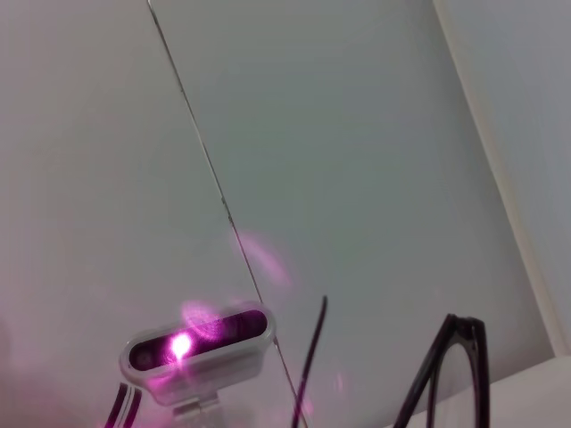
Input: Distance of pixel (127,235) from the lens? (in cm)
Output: 69.1 centimetres
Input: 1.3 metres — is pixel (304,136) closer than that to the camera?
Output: yes
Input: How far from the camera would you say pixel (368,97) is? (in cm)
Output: 74.5 centimetres
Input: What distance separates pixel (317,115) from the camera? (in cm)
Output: 73.3 centimetres
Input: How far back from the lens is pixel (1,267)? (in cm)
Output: 66.9 centimetres
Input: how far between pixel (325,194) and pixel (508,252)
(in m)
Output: 0.283 metres
